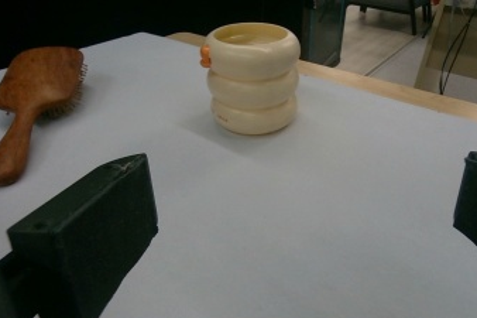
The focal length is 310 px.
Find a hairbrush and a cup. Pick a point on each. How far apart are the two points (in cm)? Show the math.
Hairbrush: pixel (28, 106), depth ~ 33.4 cm
Cup: pixel (253, 78), depth ~ 30.4 cm
Difference across the image ~ 25.1 cm
Depth difference = 33.4 - 30.4 = 3.0 cm
Total distance = sqrt(difference across the image**2 + depth difference**2) = sqrt(25.1**2 + 3.0**2) = 25.3 cm
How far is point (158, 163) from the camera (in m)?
0.312
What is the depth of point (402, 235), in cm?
24.5
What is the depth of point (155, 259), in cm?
22.6
